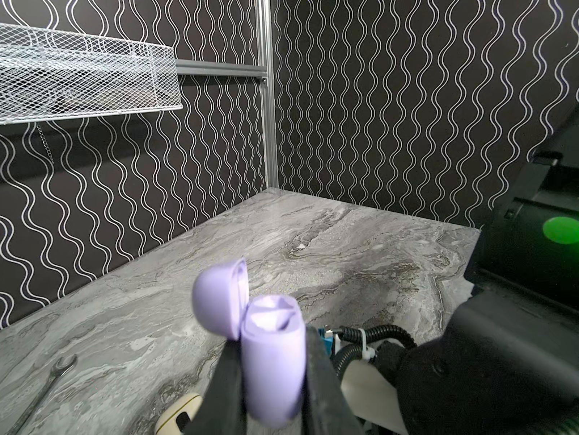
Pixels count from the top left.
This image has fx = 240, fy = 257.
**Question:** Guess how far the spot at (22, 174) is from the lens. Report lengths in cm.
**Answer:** 40.2cm

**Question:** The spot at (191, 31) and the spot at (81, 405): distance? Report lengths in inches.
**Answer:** 29.3in

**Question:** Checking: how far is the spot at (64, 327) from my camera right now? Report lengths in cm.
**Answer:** 39.6cm

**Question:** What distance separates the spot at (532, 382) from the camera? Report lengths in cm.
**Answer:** 9.8cm

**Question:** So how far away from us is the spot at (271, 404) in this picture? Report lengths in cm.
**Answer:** 7.0cm

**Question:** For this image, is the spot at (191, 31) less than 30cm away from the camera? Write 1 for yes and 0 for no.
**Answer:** 0

